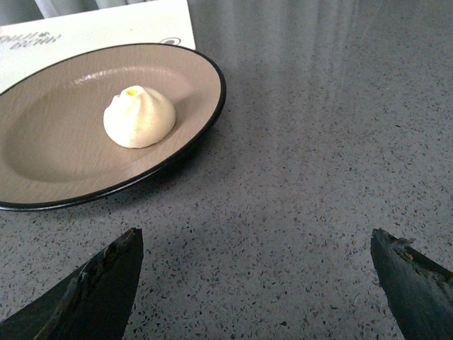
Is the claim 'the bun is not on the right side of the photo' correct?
yes
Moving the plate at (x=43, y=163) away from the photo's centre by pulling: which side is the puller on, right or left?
left
